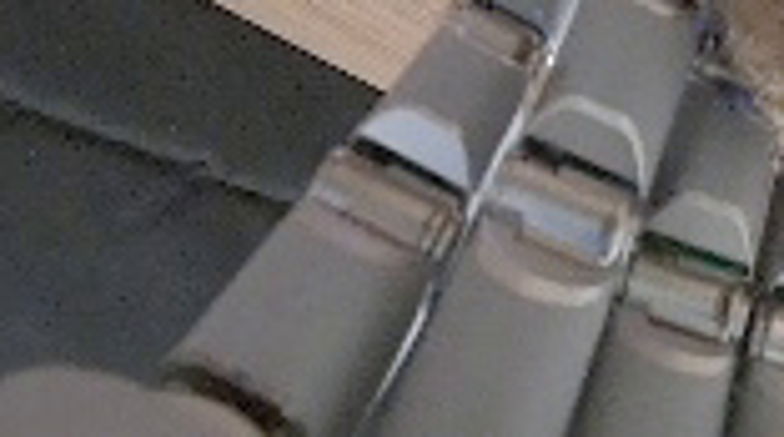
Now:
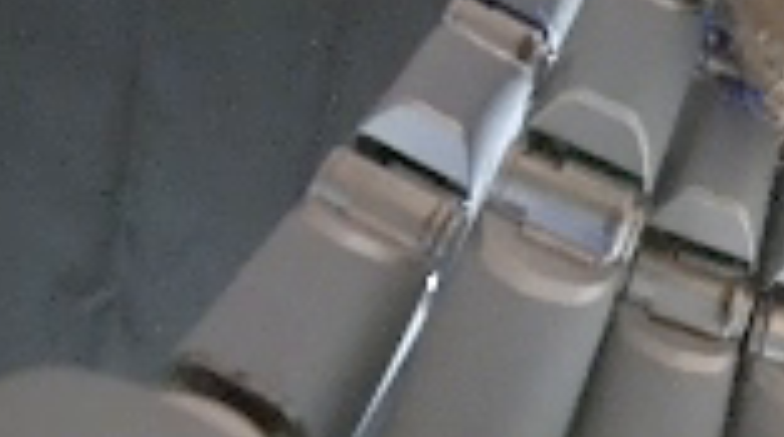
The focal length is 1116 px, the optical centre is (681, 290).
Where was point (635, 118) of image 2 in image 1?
moved
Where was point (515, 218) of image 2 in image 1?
moved
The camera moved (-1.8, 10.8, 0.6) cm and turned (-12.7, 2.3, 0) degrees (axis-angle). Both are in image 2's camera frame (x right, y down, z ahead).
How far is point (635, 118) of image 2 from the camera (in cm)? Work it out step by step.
Same point in image 1: it moved, so can't triangulate
Estimated depth ≈ 12.3 cm
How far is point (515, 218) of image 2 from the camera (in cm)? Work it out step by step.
Same point in image 1: it moved, so can't triangulate
Estimated depth ≈ 11.6 cm
